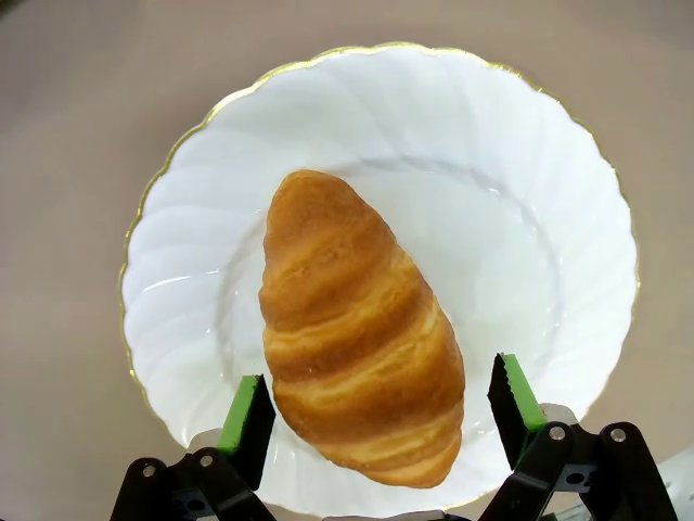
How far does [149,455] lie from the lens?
185 mm

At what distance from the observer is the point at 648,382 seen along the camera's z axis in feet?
0.63

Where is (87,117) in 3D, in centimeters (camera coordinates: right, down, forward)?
(-10.2, -5.8, 12.3)

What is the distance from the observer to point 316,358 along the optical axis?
0.390ft

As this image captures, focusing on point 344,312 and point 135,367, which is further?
point 135,367

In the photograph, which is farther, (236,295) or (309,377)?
(236,295)

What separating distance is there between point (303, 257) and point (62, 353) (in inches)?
5.70

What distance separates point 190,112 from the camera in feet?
0.42

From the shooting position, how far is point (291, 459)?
174 mm

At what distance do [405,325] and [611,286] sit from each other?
10.4 centimetres

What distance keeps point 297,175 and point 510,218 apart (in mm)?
80

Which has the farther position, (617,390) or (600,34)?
(617,390)

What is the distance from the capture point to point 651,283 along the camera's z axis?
6.48 inches

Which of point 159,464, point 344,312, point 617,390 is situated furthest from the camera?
point 617,390

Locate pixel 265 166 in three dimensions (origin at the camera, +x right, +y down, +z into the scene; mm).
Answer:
(-27, -33, 125)

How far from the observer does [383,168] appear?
0.427 feet

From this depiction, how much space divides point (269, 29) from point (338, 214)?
7.2cm

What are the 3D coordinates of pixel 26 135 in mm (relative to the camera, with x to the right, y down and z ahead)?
(-138, -56, 121)

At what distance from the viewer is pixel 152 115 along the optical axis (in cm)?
12.6

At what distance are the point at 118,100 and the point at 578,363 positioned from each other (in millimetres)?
230

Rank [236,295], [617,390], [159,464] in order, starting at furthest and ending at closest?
1. [617,390]
2. [236,295]
3. [159,464]

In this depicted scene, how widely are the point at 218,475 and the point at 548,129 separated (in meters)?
0.15

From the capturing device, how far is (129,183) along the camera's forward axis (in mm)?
134
